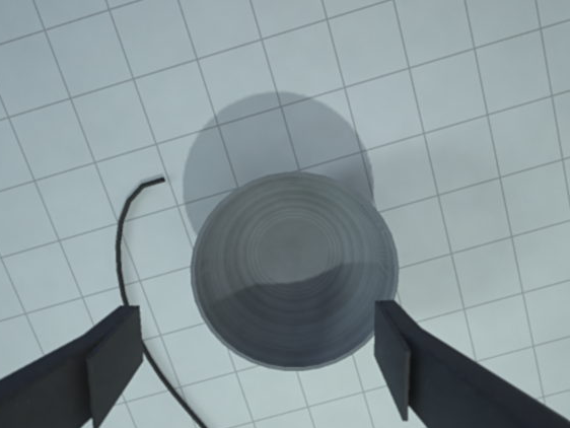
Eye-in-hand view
From this vantage point, how far off is the bowl near [293, 271]?
(A) 34.9 centimeters (B) 61.2 centimeters
Answer:
A
Estimate how far from the lens the spot at [200, 381] is.
(A) 37.2 centimeters (B) 19.6 centimeters
Answer:
A
Depth estimate for the spot at [440, 269], please.
(A) 11.2 centimeters (B) 19.9 centimeters (C) 35.2 centimeters
Answer:
C
How far from the camera would you say the spot at [241, 396] is?
(A) 73.5 centimeters (B) 37.4 centimeters
Answer:
B
